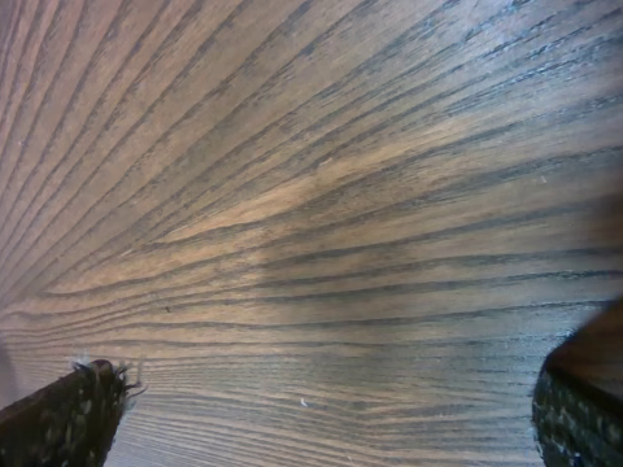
The distance of the wood-grain tabletop at column 339, row 195 from the spot at column 279, row 273 is about 3.7 cm.
The distance of the spot at column 318, row 225 from the spot at column 39, row 439 is about 7.2 cm.
The distance of the spot at column 615, row 392 from the spot at column 480, row 372 is about 2.8 cm.
The distance of the spot at column 536, row 180 from the spot at column 210, row 75 is about 8.5 cm.
The distance from the camera to the spot at column 480, row 372 is 10.3 cm.
